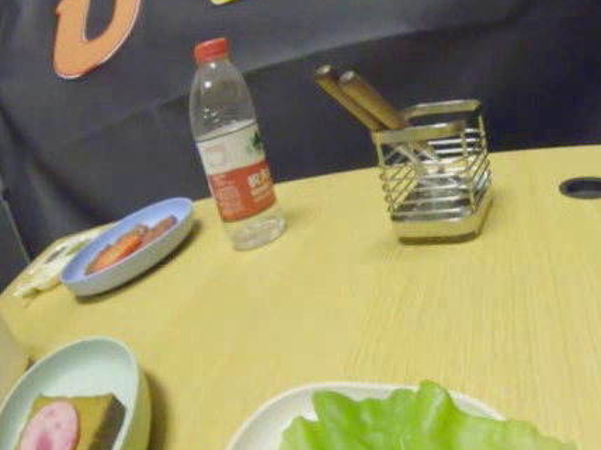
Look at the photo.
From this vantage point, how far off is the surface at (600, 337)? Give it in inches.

I'd say 7.4 inches.

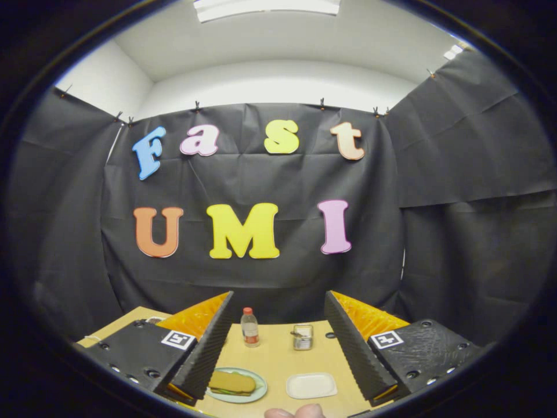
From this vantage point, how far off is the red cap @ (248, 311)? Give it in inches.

I'd say 21.3 inches.

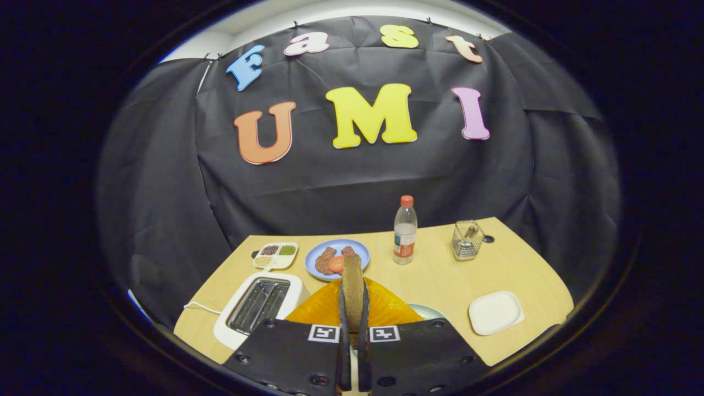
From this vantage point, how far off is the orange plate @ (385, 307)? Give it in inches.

I'd say 3.5 inches.

